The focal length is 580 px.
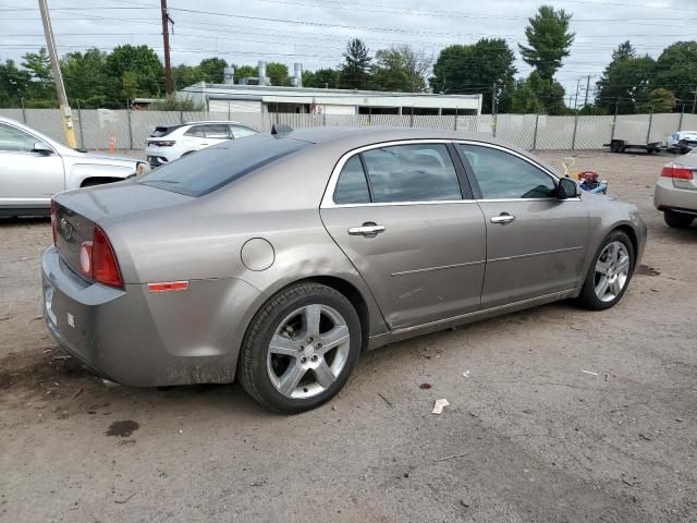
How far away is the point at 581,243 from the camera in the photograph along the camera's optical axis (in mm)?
4594

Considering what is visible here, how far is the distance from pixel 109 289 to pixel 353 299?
1351 mm

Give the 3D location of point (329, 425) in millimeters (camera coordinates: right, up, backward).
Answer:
(-104, -896, -3164)

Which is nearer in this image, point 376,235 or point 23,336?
point 376,235

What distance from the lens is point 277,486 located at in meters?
2.64

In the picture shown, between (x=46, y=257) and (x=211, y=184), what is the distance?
1.18m

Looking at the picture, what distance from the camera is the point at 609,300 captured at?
16.6 ft

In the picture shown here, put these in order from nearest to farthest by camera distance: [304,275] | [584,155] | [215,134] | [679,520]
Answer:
[679,520]
[304,275]
[215,134]
[584,155]

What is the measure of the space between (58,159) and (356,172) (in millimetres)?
6505

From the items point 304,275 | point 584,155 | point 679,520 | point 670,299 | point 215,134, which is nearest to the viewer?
point 679,520

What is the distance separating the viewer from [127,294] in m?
2.71

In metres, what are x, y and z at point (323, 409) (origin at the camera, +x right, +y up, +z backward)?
(-0.14, -0.85, -3.33)

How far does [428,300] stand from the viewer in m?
3.73

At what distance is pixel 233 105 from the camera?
1558 inches

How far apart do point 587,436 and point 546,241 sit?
1649 millimetres

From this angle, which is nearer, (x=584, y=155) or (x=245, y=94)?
(x=584, y=155)

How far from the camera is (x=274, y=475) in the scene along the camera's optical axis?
271 cm

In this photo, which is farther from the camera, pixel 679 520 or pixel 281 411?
pixel 281 411

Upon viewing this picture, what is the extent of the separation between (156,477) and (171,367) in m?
0.51

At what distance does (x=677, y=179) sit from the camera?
7953mm

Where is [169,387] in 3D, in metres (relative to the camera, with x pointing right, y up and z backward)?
(-1.10, -0.77, -3.55)

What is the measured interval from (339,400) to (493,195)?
5.91 ft

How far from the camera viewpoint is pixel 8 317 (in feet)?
15.3
